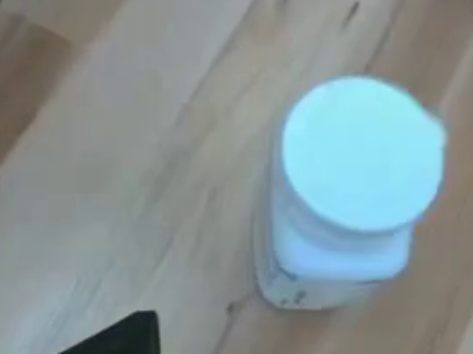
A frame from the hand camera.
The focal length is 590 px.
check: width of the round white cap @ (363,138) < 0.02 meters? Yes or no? no
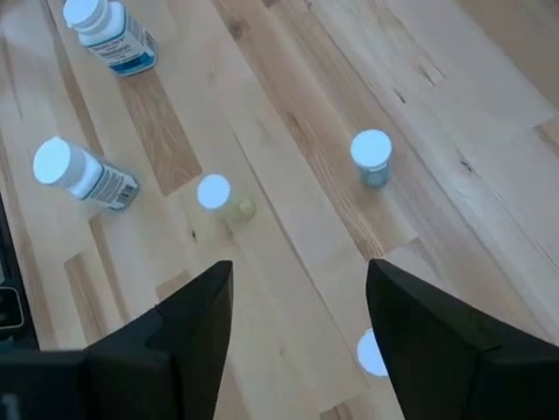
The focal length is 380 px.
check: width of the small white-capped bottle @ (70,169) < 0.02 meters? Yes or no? no
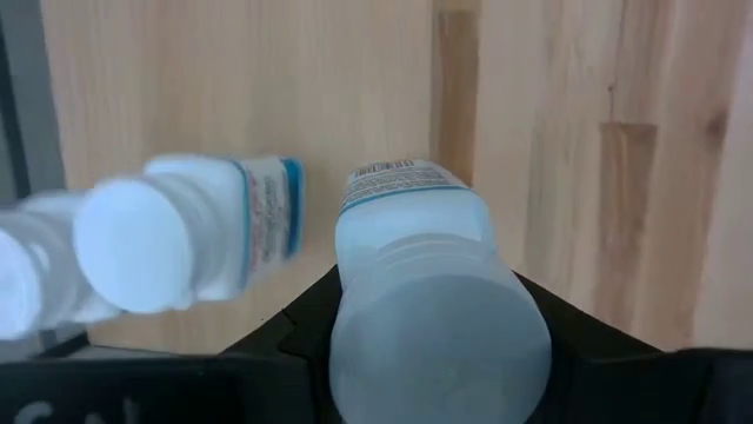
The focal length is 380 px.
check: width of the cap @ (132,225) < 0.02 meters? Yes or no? no
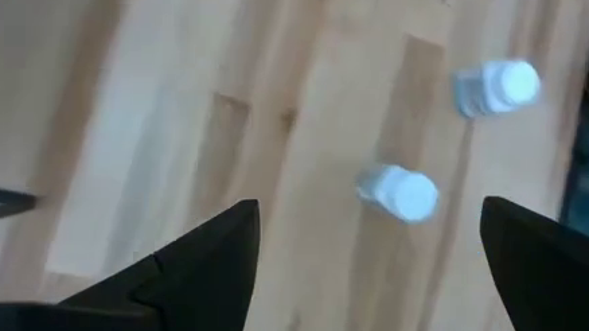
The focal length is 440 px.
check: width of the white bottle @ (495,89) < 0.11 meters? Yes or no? yes
